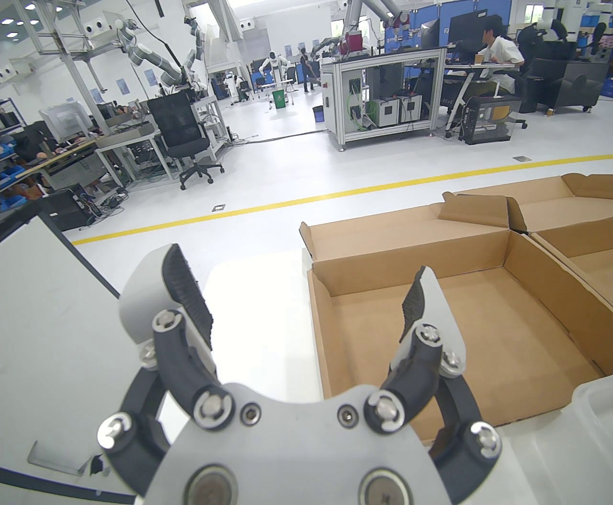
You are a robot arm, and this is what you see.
Prompt: So how far away from us is the white counter at (258, 305) in this picture (cm)? Tell me briefly.
Response: It's 39.4 centimeters away.

Prompt: Is the open cardboard box at (498, 332) or is pixel (452, 294) the farther one from the camera? Tell me briefly.
Response: My answer is pixel (452, 294).

Prompt: I need the actual distance from pixel (70, 177) to pixel (452, 294), not the on-screen one. Use cm. Tell me briefly.
Response: Around 423.1 centimeters.

Prompt: In this picture, how far from the camera is pixel (335, 244) (cm)? Tell me briefly.
Response: About 43.9 centimeters from the camera.

Prompt: Check whether the distance from the camera to pixel (542, 244) is below 23 centimeters.
Response: no

